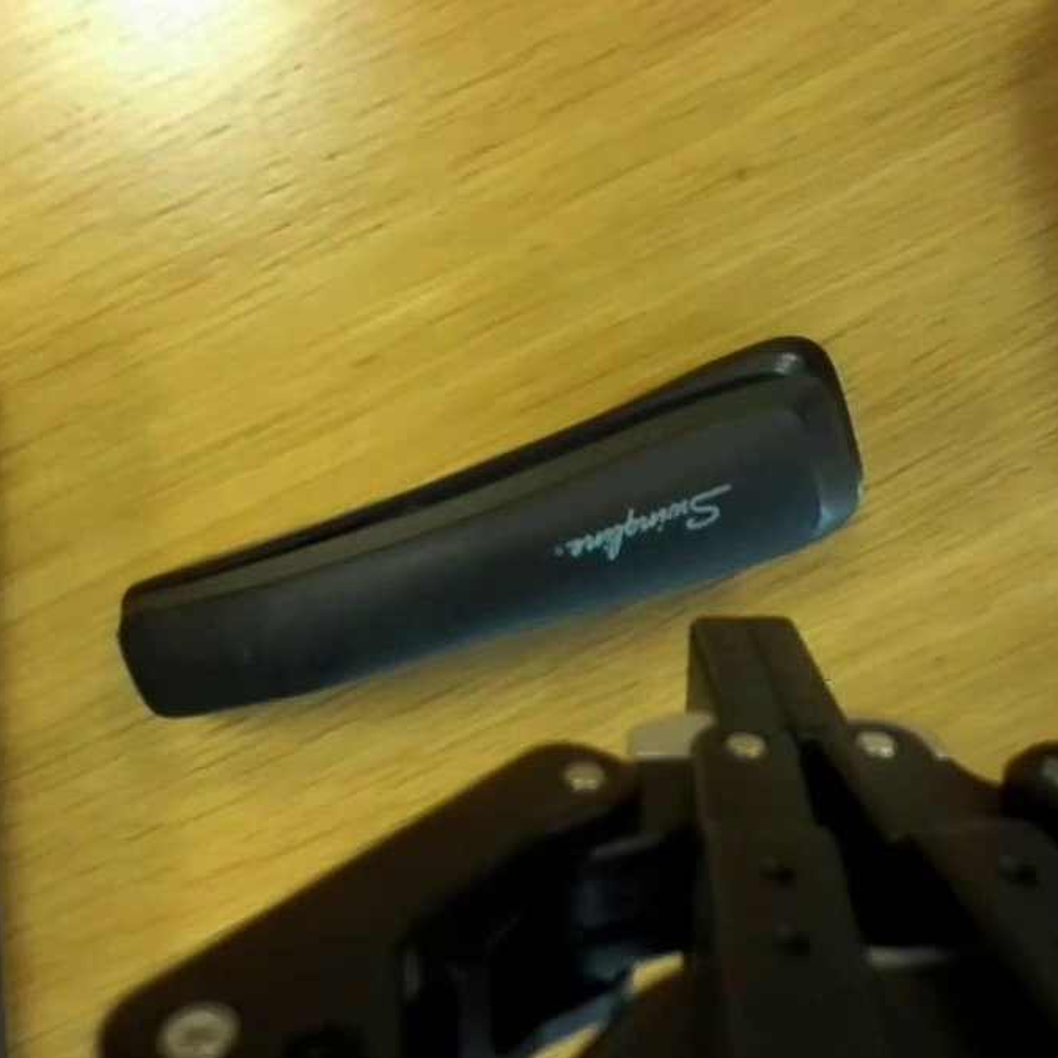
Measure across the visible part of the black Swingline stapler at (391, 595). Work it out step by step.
Physical span ≈ 15.8 cm
Opposite edges: (140, 693), (850, 418)
Apparent span = √((850 - 140)² + (693 - 418)²) = 761 px
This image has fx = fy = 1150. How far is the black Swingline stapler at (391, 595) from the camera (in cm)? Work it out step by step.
Distance = focal length × physical span / apparent span = 1150 × 15.8 / 761 = 23.9 cm
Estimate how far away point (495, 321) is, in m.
0.264
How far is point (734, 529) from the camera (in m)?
0.223
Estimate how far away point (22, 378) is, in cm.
26.3
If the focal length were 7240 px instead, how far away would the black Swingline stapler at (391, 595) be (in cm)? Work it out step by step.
Distance = focal length × physical span / apparent span = 7240 × 15.8 / 761 = 150.3 cm
